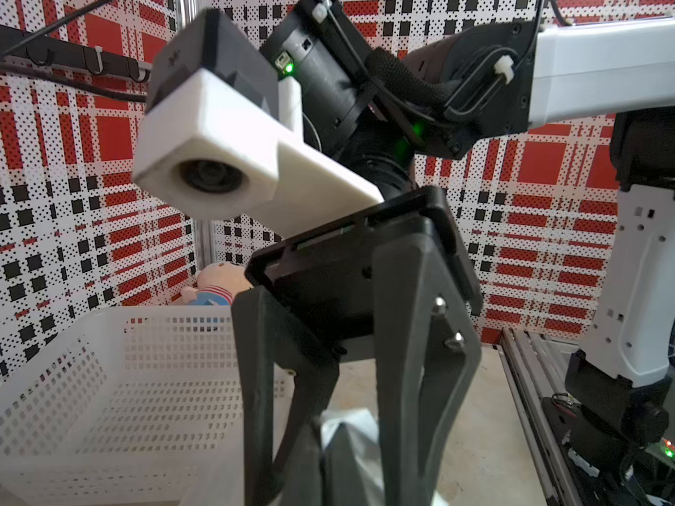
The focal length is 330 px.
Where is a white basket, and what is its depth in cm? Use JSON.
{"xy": [106, 423], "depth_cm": 44.4}
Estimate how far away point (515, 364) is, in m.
0.62
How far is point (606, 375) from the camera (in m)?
0.36
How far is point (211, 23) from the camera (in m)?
0.09
